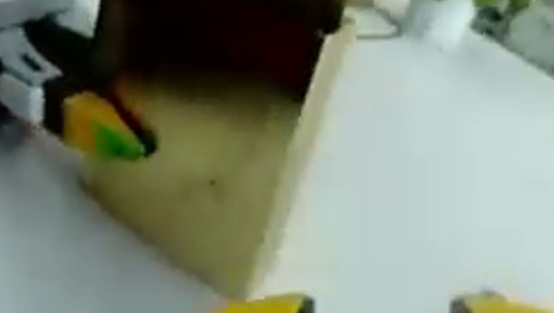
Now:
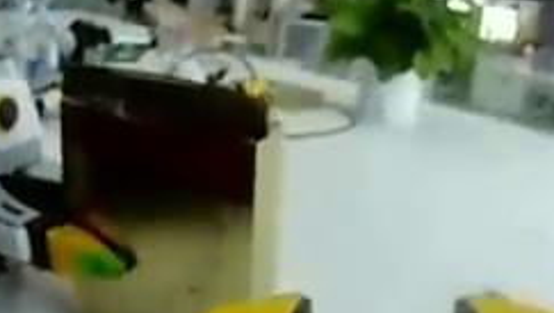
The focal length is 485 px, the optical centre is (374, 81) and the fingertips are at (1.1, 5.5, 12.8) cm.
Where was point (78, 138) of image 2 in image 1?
out of view
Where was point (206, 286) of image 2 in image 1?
[233, 178]
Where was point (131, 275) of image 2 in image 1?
[150, 159]
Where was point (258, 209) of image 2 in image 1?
[308, 107]
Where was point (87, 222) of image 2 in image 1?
[112, 92]
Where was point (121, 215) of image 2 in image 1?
[154, 87]
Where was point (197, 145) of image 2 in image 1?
[257, 21]
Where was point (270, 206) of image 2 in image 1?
[319, 106]
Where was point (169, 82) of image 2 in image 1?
out of view
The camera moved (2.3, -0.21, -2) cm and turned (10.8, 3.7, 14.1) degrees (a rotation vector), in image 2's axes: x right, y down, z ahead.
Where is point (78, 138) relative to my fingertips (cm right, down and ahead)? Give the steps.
Match in image 1: out of view, so can't triangulate
Estimated depth ≈ 22.2 cm
Right of the camera ≈ -15.7 cm
Down from the camera ≈ 3.0 cm
From the fingertips = (right, down, depth) − fingertips = (-15.7, 3.0, 22.2) − (1.1, 5.5, 12.8) = (-16.8, -2.5, 9.4) cm
Between the fingers? no
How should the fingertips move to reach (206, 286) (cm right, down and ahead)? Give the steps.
Match in image 1: (233, 178)
Lens distortion: too large to triangulate
Estimated depth ≈ 21.9 cm
Right of the camera ≈ -8.5 cm
Down from the camera ≈ 10.4 cm
From the fingertips = (right, down, depth) − fingertips = (-8.5, 10.4, 21.9) − (1.1, 5.5, 12.8) = (-9.6, 4.9, 9.1) cm
Between the fingers? no
